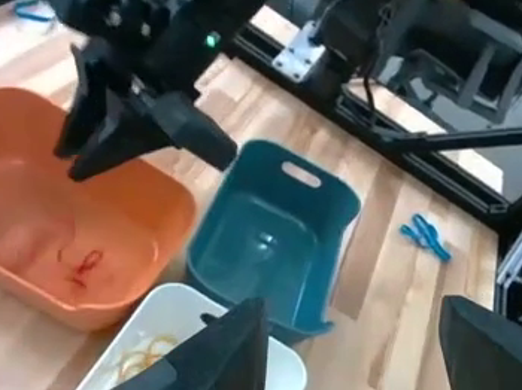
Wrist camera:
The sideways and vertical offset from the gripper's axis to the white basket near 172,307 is 12.8 centimeters to the left and 13.2 centimeters down.
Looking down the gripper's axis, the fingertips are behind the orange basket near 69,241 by 31.2 centimeters.
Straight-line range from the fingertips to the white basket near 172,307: 31.2 centimeters.
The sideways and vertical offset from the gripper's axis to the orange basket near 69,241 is 23.6 centimeters to the left and 9.9 centimeters down.
